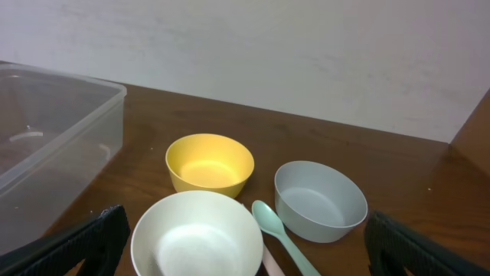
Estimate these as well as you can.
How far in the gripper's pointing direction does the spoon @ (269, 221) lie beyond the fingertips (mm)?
About 170 millimeters, forward only.
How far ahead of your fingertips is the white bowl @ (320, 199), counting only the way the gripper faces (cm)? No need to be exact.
I'd say 23 centimeters.
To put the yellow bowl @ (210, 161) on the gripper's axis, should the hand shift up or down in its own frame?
Move down.
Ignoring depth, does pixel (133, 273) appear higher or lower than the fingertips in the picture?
Pixel (133, 273) is lower in the picture.
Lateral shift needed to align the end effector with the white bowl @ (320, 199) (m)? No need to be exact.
That's 0.11 meters right.
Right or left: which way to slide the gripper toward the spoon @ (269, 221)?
Right!
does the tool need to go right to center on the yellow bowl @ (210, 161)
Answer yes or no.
No.
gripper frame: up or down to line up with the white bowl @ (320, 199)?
Go down.
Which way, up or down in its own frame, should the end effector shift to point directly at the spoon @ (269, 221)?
The gripper should go down.
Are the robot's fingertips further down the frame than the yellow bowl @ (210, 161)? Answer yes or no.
Yes.
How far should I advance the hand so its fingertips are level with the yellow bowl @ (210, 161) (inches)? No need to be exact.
The yellow bowl @ (210, 161) is 11 inches ahead.
